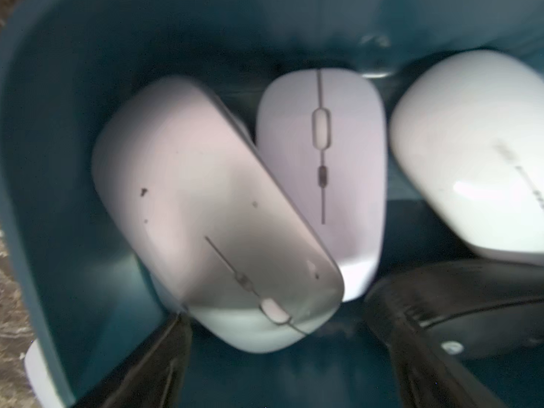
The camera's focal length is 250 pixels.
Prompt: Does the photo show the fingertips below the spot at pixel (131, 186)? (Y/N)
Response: Y

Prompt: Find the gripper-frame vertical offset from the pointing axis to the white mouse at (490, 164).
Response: 0.052 m up

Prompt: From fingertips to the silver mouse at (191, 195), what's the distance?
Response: 0.059 m

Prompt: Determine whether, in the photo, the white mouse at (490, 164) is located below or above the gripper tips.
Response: above

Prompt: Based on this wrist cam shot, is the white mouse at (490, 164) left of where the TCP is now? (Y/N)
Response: N

